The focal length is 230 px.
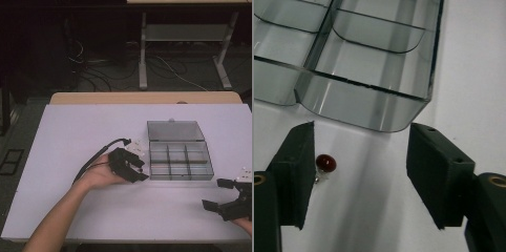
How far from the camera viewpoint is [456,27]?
0.609 ft

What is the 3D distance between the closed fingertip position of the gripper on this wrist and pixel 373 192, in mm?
32

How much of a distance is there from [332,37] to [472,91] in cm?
10.4

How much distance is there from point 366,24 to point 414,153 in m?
0.093

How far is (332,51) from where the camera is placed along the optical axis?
0.508 ft

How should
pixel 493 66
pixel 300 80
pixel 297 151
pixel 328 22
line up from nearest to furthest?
1. pixel 297 151
2. pixel 300 80
3. pixel 328 22
4. pixel 493 66

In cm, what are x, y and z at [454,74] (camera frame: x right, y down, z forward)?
(5.0, -3.6, 16.8)

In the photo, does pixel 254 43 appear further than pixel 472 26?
No

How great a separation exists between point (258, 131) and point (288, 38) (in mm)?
71

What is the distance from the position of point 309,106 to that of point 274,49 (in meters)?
0.057

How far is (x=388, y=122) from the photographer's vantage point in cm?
12.4

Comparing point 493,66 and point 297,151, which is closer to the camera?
point 297,151

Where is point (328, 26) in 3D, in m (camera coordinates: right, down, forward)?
(-0.034, -0.067, 0.149)

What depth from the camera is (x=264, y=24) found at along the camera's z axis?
153mm

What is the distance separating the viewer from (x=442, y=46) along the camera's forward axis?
176mm

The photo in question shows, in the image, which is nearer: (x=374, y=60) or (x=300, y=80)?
(x=300, y=80)

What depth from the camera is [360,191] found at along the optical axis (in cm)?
12.5

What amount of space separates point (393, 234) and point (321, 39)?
126 millimetres

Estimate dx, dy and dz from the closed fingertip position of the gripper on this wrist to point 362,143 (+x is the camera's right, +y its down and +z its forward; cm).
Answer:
(-0.1, 0.3, 2.2)

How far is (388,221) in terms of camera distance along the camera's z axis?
0.123 meters

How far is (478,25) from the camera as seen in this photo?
19.0cm

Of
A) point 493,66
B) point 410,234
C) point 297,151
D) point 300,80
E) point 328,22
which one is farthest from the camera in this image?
point 493,66

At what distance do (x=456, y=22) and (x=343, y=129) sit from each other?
0.412ft

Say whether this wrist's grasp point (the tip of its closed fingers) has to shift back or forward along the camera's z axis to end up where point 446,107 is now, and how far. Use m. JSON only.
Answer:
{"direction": "forward", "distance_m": 0.043}

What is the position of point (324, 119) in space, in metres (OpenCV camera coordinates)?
(-0.035, -0.004, 0.136)

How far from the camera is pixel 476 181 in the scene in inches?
2.83

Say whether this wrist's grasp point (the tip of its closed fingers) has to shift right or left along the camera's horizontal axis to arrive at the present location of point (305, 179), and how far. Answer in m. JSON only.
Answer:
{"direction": "left", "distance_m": 0.017}
